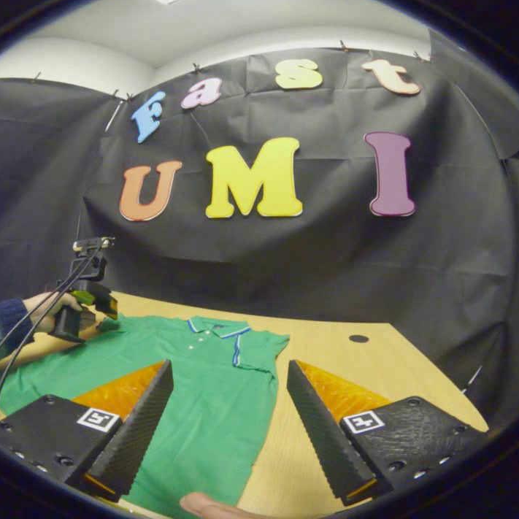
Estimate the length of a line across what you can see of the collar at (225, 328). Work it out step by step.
Actual size ≈ 15.5 cm
Edge pixels: (188, 324), (246, 331)
Size in pixels = √((246 - 188)² + (331 - 324)²) = 58 px
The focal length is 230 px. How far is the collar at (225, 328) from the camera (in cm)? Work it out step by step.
Depth = focal length × actual size / size in pixels = 230 × 15.5 / 58 = 61.5 cm
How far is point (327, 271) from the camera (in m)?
0.68
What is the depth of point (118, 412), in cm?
7.2
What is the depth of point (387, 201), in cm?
55.4
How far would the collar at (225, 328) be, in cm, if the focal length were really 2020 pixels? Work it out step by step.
Depth = focal length × actual size / size in pixels = 2020 × 15.5 / 58 = 539.8 cm
